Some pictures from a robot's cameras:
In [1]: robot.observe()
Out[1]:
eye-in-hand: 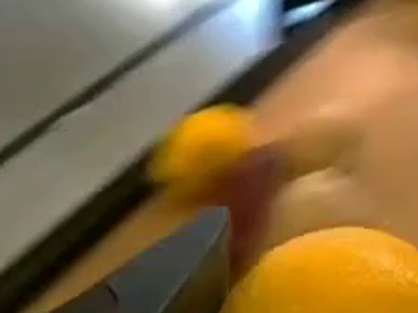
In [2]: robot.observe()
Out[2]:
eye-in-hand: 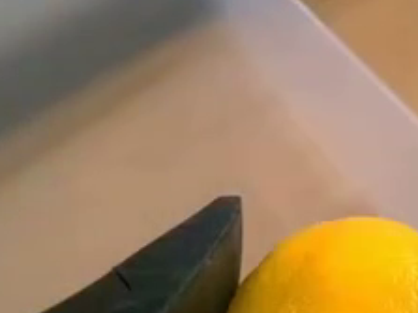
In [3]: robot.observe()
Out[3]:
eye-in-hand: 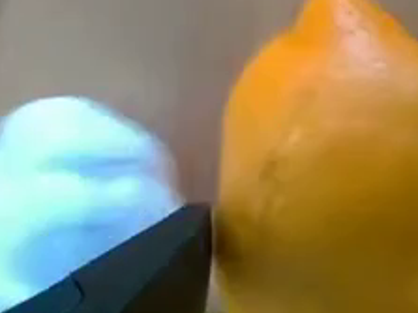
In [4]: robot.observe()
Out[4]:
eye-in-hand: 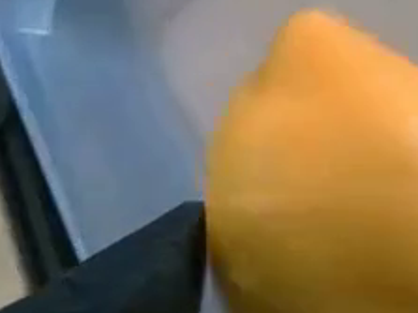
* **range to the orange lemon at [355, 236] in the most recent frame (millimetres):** 83
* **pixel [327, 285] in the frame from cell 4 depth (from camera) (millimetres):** 86
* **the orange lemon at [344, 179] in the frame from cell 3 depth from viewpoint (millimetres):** 92
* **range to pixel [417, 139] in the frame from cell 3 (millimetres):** 90
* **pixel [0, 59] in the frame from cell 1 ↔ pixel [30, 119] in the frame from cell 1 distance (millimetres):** 463
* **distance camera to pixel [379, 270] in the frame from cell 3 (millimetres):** 97
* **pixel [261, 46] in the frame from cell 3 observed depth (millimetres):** 133
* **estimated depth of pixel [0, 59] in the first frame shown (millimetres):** 2404
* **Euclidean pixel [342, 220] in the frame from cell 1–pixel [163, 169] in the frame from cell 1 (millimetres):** 125
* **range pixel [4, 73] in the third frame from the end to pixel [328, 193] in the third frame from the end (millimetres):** 122
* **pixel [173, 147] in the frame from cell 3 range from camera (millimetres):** 147
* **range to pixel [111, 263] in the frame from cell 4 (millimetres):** 84
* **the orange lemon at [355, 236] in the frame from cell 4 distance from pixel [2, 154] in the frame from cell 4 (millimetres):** 220
